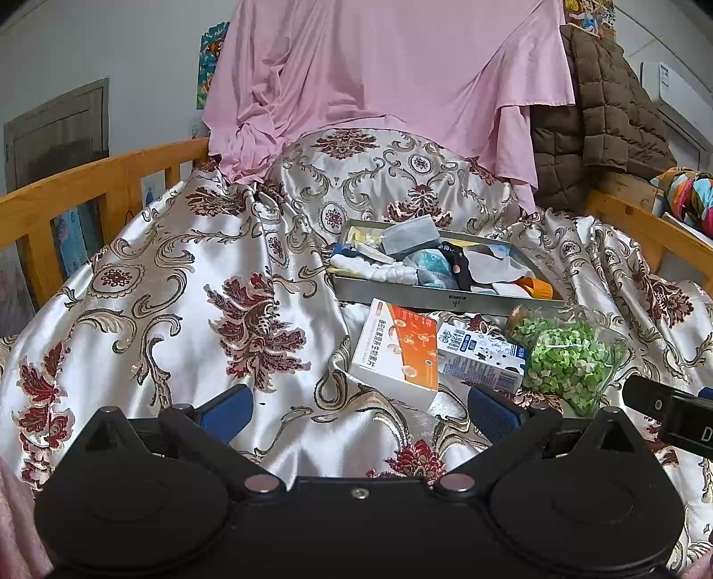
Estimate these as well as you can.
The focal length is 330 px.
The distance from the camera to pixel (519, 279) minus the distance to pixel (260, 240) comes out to ninety-one millimetres.
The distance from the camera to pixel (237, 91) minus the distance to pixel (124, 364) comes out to seven hundred sixteen millimetres.
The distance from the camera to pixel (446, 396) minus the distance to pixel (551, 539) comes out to two hundred sixty-two millimetres.
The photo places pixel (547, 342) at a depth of three hundred thirty-eight millimetres.
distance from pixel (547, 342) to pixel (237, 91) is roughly one thousand one hundred seventy-one millimetres
